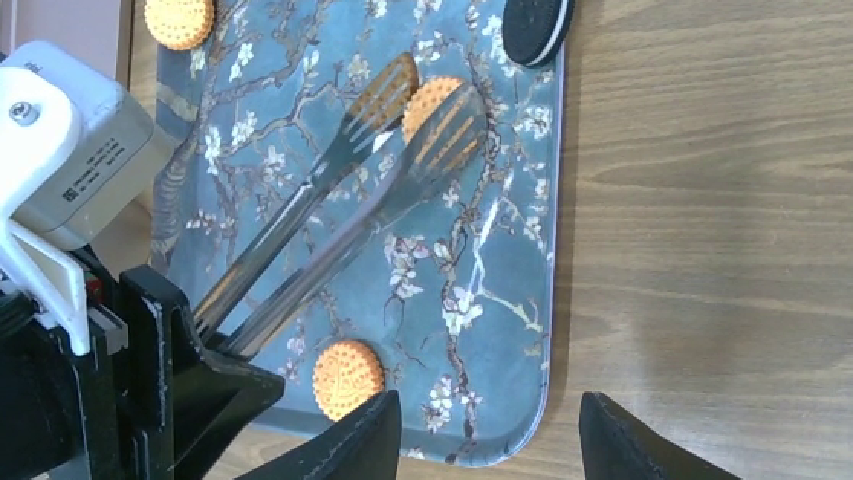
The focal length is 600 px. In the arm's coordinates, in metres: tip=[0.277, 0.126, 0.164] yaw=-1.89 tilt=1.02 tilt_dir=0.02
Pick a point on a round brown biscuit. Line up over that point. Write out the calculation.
Round brown biscuit: pixel (349, 375)
Spot straight below the gripper: (640, 376)
Gap right in the picture: about -0.161 m
Gap up in the picture: about -0.001 m
Picture right, in the arm's axes = (cos(yaw), sin(yaw)) = (cos(-1.89), sin(-1.89)) = (-0.314, -0.949)
Picture up, in the arm's axes = (-sin(yaw), cos(yaw)) = (0.949, -0.314)
Move = gap right * picture right + gap up * picture up = -0.161 * (-0.314, -0.949) + (-0.001) * (0.949, -0.314) = (0.050, 0.153) m
New position = tip + move = (0.277, 0.126) + (0.050, 0.153) = (0.327, 0.279) m
Distance to move = sqrt(0.050^2 + 0.153^2) = 0.161 m
Lined up before moving (within 0.02 m)? 0.161 >= 0.02, so no
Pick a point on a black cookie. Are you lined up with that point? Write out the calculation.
Black cookie: pixel (538, 8)
Spot straight below the gripper: (640, 376)
Gap right in the picture: about -0.035 m
Gap up in the picture: about 0.170 m
Picture right, in the arm's axes = (cos(yaw), sin(yaw)) = (cos(-1.89), sin(-1.89)) = (-0.314, -0.949)
Picture up, in the arm's axes = (-sin(yaw), cos(yaw)) = (0.949, -0.314)
Move = gap right * picture right + gap up * picture up = -0.035 * (-0.314, -0.949) + 0.170 * (0.949, -0.314) = (0.172, -0.020) m
New position = tip + move = (0.277, 0.126) + (0.172, -0.020) = (0.449, 0.106) m
Distance to move = sqrt(0.172^2 + (-0.020)^2) = 0.173 m
Lined up (within 0.02 m)? 0.173 >= 0.02, so no
